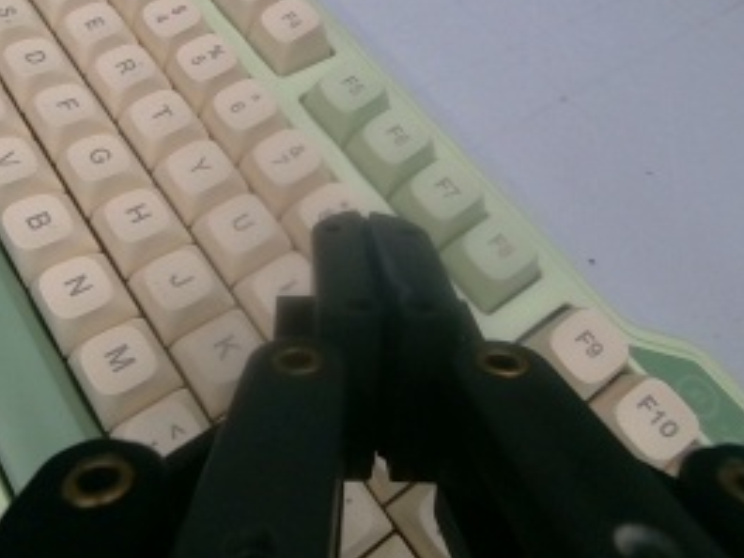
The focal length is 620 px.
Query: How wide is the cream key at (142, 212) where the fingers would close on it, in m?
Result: 0.016 meters.
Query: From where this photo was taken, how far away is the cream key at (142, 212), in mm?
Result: 139 millimeters.
